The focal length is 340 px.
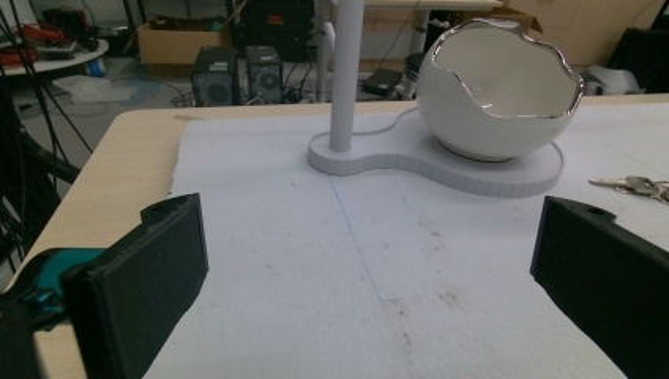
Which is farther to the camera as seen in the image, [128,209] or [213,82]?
[213,82]

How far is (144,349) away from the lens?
6.2cm

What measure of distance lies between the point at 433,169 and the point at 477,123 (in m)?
0.057

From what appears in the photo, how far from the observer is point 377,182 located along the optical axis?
30.5cm

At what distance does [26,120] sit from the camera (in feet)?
5.700

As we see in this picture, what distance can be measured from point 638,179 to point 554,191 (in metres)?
0.089

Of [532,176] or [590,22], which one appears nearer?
[532,176]

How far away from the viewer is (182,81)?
7.515ft

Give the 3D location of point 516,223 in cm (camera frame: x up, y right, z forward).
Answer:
(-2.7, 14.4, 27.1)

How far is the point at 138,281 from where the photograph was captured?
6.1cm

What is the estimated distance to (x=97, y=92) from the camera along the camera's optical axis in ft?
6.638

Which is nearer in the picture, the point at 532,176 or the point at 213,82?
the point at 532,176

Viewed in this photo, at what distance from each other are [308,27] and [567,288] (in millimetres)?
2590

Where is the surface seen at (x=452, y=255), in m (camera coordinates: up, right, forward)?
(-0.046, 0.082, 0.239)

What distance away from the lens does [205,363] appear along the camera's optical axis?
16.9 centimetres

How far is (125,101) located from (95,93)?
0.209 m

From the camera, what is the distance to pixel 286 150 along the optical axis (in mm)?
339

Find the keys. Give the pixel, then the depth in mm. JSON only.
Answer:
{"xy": [635, 187], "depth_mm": 315}

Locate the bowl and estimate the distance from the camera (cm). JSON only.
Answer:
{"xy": [497, 90], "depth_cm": 34.5}
